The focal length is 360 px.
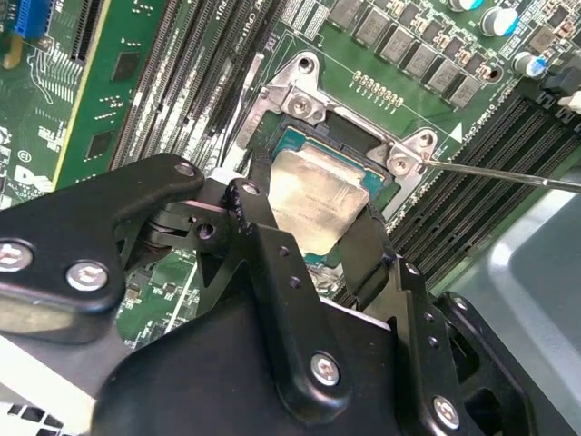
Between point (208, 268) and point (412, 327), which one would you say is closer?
point (412, 327)

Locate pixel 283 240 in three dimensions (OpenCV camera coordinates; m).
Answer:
(-0.001, 0.006, 0.090)

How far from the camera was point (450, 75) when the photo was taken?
0.408ft

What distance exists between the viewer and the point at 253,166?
127mm

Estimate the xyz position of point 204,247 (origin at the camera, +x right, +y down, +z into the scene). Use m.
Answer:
(-0.024, 0.009, 0.105)

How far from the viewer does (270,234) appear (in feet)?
0.29

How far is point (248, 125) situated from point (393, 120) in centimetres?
5.6

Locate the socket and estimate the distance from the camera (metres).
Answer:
(499,173), 0.110 metres

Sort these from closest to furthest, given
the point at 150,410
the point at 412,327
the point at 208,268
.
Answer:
the point at 150,410, the point at 412,327, the point at 208,268

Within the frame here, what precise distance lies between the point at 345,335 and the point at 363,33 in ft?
0.31

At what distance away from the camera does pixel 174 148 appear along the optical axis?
0.469ft

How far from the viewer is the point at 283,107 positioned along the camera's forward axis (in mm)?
132

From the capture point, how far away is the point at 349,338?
0.08 meters

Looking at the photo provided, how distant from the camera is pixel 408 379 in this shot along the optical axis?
0.07m

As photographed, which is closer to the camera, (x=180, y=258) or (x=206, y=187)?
(x=206, y=187)

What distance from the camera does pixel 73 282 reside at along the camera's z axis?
5.8cm

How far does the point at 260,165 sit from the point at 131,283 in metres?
0.10

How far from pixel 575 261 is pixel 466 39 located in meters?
0.09
